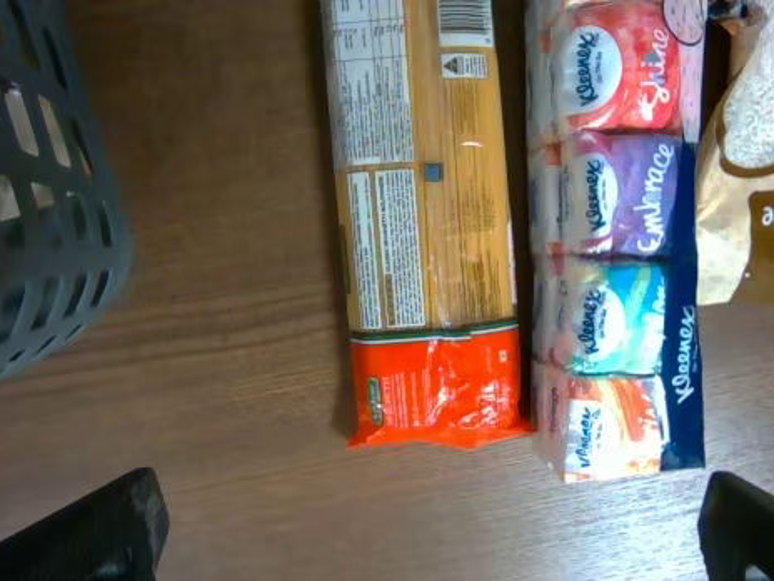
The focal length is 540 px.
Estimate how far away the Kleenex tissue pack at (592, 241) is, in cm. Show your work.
Real size ≈ 7.7 cm
Edges: (531, 241), (694, 241)
Apparent size = 694 − 531 = 163 px
Depth = focal length × real size / apparent size = 540 × 7.7 / 163 = 25.5 cm
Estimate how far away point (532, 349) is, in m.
0.29
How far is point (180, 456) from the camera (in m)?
0.29
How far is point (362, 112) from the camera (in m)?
0.25
